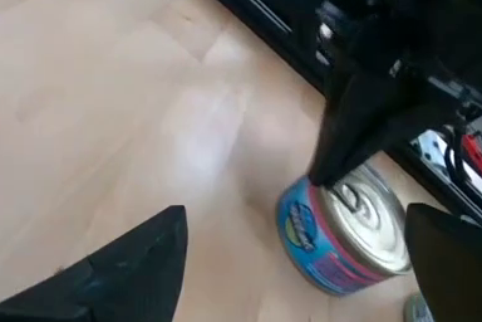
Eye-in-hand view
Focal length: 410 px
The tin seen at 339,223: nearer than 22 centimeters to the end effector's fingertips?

yes

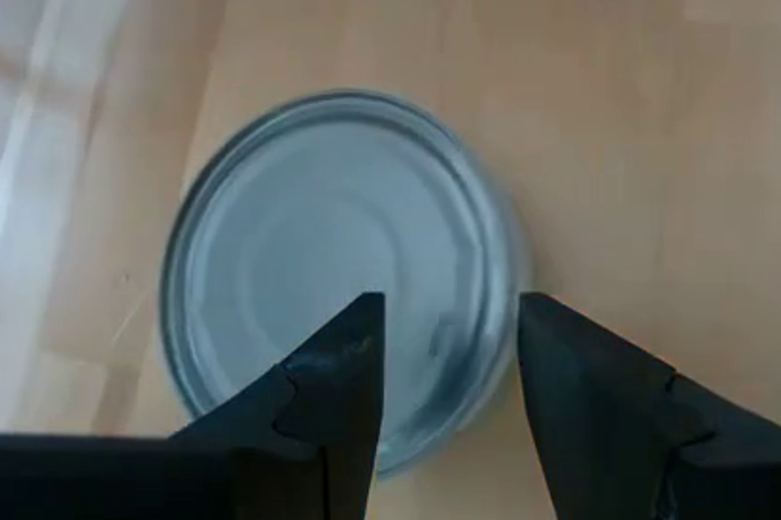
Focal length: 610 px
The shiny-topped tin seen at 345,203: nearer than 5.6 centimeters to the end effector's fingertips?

yes

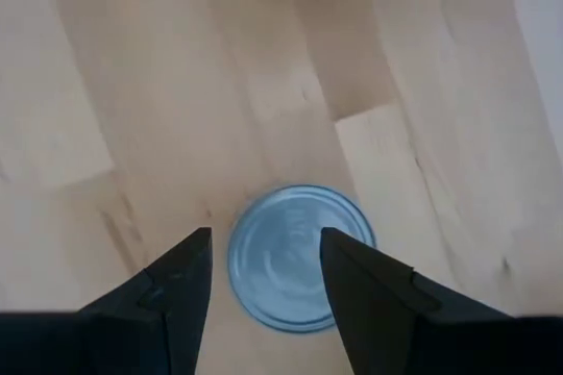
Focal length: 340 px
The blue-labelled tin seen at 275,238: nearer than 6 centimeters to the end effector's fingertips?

no

